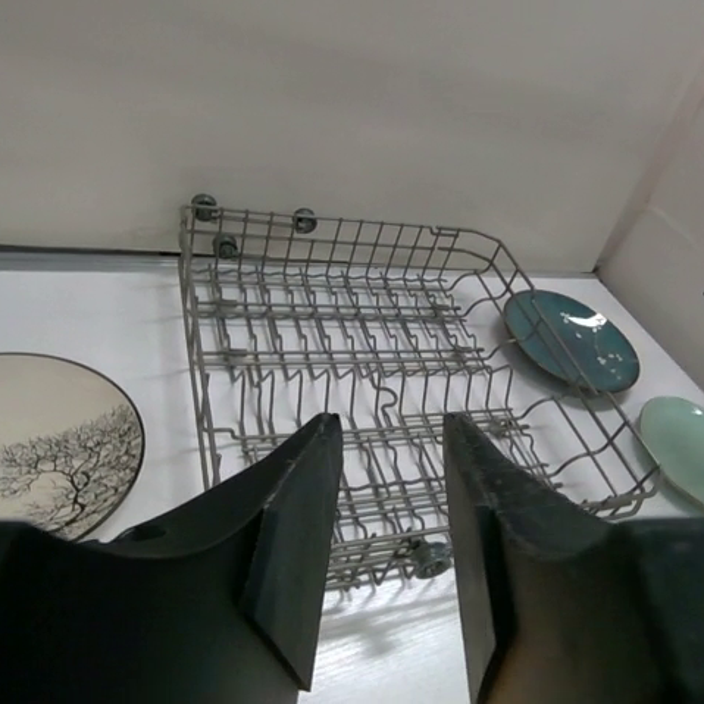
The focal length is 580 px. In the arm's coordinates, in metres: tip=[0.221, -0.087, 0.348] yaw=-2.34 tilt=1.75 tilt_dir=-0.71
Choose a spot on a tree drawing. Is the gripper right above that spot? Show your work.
Tree drawing: at (81, 468)
Where the gripper would land: below the image
Offset right in the image: about -0.172 m
Offset up in the image: about 0.198 m
Image right, in the arm's axes = (cos(yaw), sin(yaw)) = (cos(-2.34), sin(-2.34)) = (-0.696, -0.718)
Image up, in the arm's axes = (-sin(yaw), cos(yaw)) = (0.718, -0.696)
Move = offset right * image right + offset up * image up = -0.172 * (-0.696, -0.718) + 0.198 * (0.718, -0.696) = (0.262, -0.014) m
New position = tip + move = (0.221, -0.087) + (0.262, -0.014) = (0.483, -0.101) m
Length of the move = sqrt(0.262^2 + (-0.014)^2) = 0.262 m
Lined up (within 0.02 m)? 0.262 >= 0.02, so no
